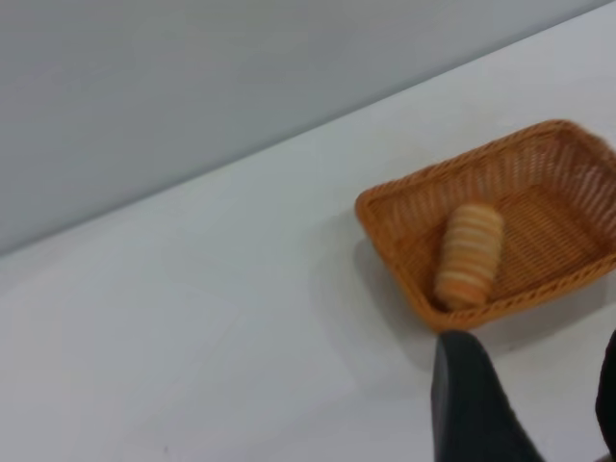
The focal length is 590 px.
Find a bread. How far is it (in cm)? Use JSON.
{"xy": [469, 254], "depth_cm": 63.6}
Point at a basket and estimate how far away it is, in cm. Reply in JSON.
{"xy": [538, 184], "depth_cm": 73.7}
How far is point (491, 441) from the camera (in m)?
0.085
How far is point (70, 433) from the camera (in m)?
0.615
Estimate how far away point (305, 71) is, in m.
0.868
